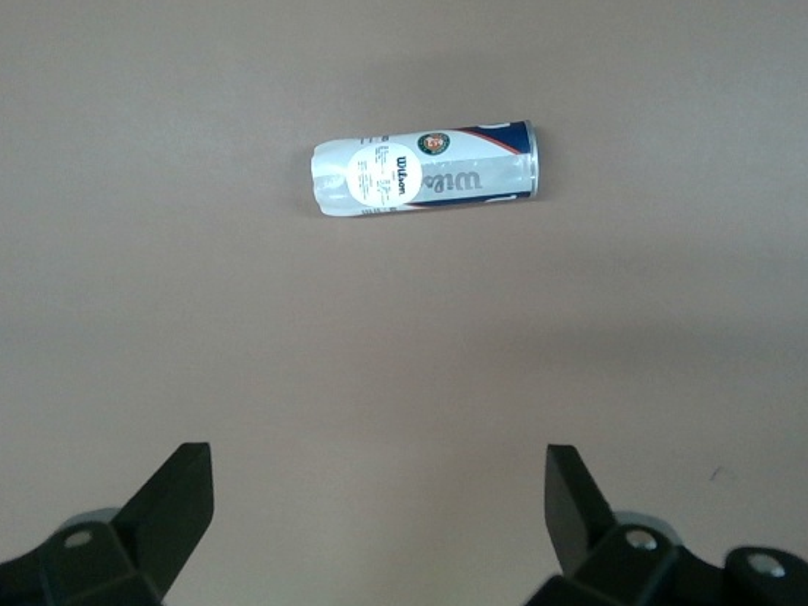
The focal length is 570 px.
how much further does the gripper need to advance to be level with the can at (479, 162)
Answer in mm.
369 mm from the fingertips.
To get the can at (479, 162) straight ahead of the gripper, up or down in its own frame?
Shift up.
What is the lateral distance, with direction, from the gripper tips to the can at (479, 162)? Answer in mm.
About 69 mm to the right.
